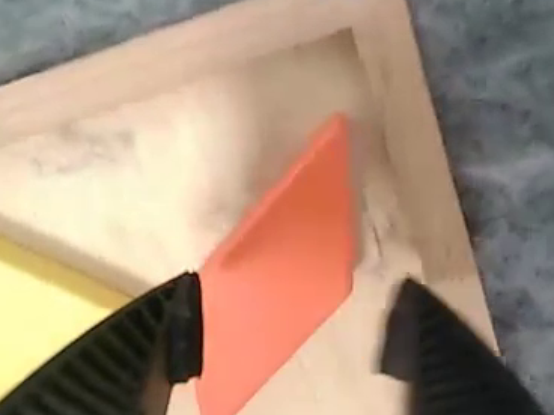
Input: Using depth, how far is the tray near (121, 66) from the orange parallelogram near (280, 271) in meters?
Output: Around 0.049m
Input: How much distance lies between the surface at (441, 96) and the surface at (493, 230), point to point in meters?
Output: Around 0.030m
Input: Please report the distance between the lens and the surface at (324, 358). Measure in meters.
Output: Around 0.148m
